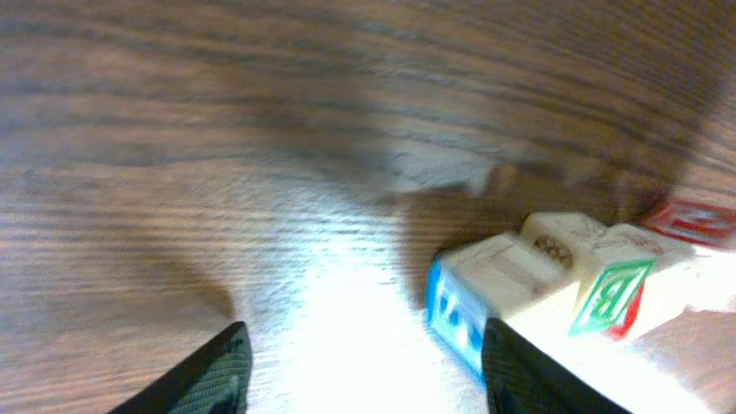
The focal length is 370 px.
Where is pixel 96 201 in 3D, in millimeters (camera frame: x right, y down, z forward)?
(-53, -1, 72)

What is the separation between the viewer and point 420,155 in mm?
99

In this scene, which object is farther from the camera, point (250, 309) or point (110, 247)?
point (250, 309)

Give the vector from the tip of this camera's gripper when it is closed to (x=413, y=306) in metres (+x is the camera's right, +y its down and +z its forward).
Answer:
(0.016, 0.000, 0.033)

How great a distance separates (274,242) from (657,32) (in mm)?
132

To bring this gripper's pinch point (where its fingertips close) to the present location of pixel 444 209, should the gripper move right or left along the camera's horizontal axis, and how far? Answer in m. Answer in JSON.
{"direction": "right", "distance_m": 0.024}

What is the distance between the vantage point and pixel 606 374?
0.25m

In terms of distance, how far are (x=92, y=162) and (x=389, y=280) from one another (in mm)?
81

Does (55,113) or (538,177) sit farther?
(538,177)

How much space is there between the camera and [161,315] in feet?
0.29

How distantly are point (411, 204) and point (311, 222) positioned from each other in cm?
2.9

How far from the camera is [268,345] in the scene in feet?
0.36

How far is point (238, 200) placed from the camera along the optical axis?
0.08m

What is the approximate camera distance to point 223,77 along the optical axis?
0.233 ft

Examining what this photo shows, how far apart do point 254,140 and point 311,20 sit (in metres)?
0.03

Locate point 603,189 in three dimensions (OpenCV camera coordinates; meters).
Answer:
(0.091, -0.007, 0.144)

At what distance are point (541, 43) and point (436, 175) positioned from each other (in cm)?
4.4

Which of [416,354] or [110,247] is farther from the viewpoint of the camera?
[416,354]

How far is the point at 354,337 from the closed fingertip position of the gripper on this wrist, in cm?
2.9

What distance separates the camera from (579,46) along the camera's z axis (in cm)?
10.5

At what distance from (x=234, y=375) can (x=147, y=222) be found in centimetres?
3.8

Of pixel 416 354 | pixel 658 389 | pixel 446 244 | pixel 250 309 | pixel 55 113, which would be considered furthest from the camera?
pixel 658 389

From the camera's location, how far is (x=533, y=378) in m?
0.07

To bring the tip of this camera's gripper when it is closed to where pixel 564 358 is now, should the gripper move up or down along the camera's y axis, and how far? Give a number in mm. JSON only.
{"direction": "down", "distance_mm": 50}

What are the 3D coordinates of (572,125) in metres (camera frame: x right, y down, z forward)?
(0.065, -0.026, 0.119)

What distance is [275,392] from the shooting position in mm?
119

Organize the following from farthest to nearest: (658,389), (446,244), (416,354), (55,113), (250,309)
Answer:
(658,389) > (416,354) > (446,244) > (250,309) > (55,113)
